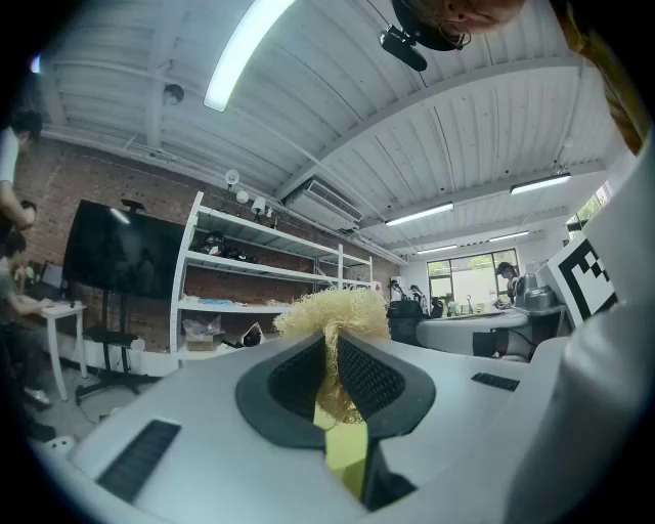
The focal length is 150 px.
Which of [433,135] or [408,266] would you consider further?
[408,266]

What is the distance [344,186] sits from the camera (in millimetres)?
2422

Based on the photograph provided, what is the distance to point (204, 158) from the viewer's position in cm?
162.8

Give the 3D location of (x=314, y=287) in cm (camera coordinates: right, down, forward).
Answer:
(-24.3, 52.9, 273.3)

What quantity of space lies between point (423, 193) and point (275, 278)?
9.552 feet

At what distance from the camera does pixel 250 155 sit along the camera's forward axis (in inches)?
68.13

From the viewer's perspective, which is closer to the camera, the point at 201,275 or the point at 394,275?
the point at 201,275

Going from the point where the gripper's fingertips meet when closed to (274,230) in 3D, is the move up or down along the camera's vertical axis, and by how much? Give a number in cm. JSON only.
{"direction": "up", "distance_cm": 35.3}

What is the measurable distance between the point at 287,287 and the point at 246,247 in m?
0.89

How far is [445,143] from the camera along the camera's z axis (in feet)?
4.61

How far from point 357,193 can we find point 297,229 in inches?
48.21

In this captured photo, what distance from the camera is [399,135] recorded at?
1463 mm

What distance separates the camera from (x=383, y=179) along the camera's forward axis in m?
2.21

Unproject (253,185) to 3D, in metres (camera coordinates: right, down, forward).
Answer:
(-1.267, -1.217, 2.340)

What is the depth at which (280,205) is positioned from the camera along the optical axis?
240.4 cm

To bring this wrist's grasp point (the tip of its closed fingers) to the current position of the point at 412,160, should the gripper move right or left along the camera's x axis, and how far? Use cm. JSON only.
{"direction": "right", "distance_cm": 116.5}

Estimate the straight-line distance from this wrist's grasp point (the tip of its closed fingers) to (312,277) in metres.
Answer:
1.89

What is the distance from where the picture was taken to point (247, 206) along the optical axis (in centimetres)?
212.3

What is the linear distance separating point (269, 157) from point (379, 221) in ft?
7.98

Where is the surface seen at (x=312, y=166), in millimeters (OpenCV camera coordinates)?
(-198, -1158, 1795)

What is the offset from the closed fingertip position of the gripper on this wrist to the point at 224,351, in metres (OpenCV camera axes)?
(-0.949, 0.803, 1.017)

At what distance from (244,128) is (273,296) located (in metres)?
2.25

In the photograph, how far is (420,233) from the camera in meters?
4.09

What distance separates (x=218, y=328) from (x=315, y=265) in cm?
189.4

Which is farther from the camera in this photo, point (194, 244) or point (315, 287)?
point (315, 287)

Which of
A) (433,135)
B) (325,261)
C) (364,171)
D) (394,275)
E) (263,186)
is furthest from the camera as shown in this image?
(394,275)

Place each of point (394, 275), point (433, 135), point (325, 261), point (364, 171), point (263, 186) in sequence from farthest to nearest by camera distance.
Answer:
point (394, 275) → point (325, 261) → point (263, 186) → point (364, 171) → point (433, 135)
